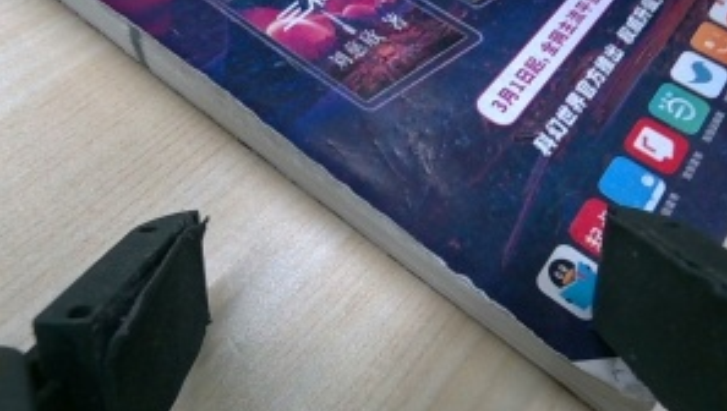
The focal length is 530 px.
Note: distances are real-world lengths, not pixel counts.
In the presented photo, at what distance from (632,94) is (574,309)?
62mm

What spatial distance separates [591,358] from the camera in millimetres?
93

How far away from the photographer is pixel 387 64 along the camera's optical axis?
13.0 centimetres

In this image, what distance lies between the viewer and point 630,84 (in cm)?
13.3

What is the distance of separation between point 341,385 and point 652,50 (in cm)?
11.6

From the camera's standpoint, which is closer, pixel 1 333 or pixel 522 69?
pixel 1 333

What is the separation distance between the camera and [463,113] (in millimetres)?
124

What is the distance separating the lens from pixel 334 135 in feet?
0.386

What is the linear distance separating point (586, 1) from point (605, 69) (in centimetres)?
2.5

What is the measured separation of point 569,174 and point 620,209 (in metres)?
0.033

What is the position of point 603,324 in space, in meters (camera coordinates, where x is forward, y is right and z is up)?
(0.093, 0.042, -0.021)

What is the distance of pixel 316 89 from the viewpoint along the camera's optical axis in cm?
12.4

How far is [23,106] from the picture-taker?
126mm

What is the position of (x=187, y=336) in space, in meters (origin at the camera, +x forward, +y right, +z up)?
(0.084, -0.028, -0.021)

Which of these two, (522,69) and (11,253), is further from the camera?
(522,69)

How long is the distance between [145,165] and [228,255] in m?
0.030

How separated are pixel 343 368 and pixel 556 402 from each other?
4.3 centimetres

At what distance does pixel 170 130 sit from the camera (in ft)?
0.416

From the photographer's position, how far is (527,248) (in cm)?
10.9

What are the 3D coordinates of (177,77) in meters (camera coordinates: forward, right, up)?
(0.125, -0.044, 0.031)

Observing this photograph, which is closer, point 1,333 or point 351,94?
point 1,333
